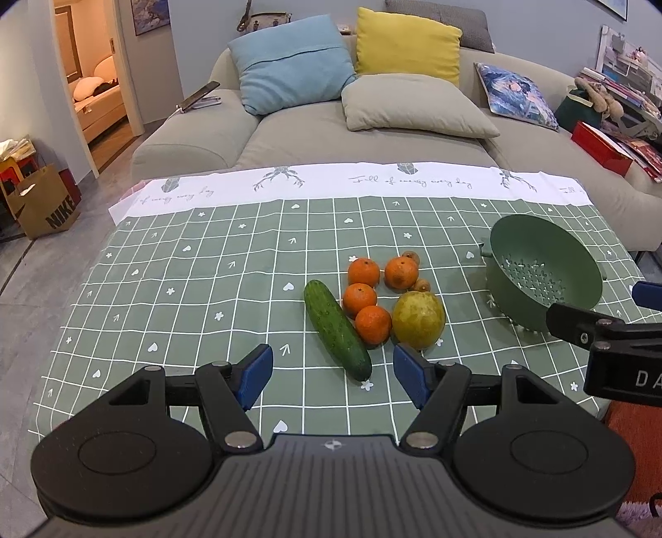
[request] If a caption for this image read 'the colander is on the left, the small brown fruit at 421,282 is on the right', would the caption contain an error?
[reply] yes
[request] If the two objects switched spots, which would shift left in the camera's view, the colander or the small brown fruit at 421,282?
[reply] the colander
